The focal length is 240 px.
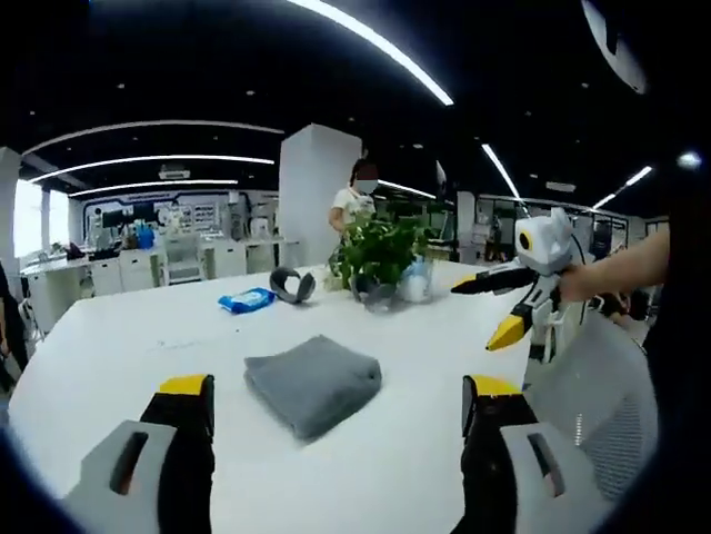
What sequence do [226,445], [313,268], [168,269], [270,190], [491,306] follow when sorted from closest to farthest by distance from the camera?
[226,445] < [491,306] < [313,268] < [168,269] < [270,190]

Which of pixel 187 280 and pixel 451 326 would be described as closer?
pixel 451 326

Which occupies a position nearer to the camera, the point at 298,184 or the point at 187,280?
the point at 187,280

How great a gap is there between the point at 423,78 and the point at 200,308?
8.456 feet

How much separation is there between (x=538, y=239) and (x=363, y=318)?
1.672ft

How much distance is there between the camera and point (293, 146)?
3705 mm

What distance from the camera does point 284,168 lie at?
396.5 centimetres

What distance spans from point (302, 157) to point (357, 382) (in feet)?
12.626

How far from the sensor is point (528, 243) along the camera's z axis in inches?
9.26

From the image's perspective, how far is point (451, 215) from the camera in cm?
196.3

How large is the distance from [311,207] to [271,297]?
2888 millimetres

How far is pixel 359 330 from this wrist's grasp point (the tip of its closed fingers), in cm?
47.2

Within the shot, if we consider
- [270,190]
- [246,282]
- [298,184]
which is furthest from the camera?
[270,190]

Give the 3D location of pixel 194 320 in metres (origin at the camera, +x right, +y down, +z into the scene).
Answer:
(-0.433, 0.144, 0.559)

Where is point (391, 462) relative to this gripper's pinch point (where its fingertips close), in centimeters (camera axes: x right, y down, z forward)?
(5.6, 18.0, 8.4)

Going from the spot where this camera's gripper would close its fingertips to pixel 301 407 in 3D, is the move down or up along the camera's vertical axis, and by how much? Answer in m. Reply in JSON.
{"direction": "down", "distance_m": 0.131}

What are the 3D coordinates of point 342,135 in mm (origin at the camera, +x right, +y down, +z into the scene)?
(-70, -2338, 3605)

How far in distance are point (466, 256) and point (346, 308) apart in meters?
2.966

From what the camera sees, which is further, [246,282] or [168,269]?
[168,269]

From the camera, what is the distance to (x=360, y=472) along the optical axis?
0.195 m

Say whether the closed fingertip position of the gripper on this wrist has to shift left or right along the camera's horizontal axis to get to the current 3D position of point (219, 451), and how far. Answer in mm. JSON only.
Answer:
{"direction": "left", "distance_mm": 156}

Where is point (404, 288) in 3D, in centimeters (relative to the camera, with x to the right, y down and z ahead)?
(19.8, 6.3, 78.3)

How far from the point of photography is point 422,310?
72.1cm

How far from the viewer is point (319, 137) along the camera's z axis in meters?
3.367

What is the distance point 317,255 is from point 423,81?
276.9cm

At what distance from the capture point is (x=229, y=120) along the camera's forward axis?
2.998 m

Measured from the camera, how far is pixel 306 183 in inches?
137.68
